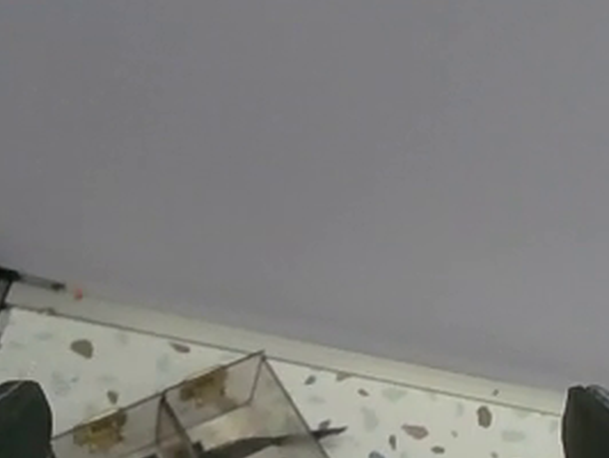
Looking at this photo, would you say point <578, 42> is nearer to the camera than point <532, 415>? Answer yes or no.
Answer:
Yes
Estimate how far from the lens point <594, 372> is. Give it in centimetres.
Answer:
72.6 cm
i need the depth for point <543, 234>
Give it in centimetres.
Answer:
62.6 cm
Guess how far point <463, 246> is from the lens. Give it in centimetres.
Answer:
64.4 cm
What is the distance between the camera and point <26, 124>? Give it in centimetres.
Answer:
61.9 cm
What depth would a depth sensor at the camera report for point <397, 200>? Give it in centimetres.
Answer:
62.1 cm
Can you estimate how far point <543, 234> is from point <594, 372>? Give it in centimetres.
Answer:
16.8 cm
